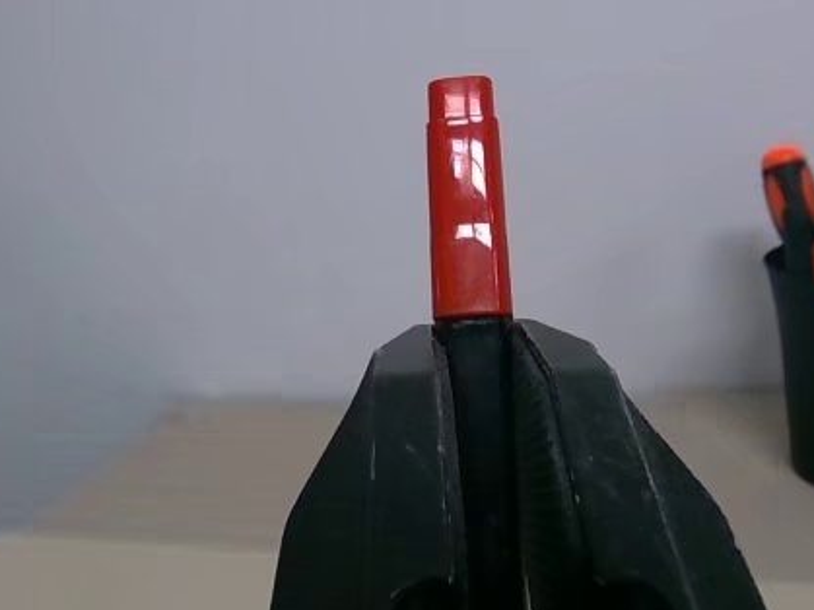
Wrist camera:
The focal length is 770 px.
The estimated width of the red-capped marker is 0.4 inches.
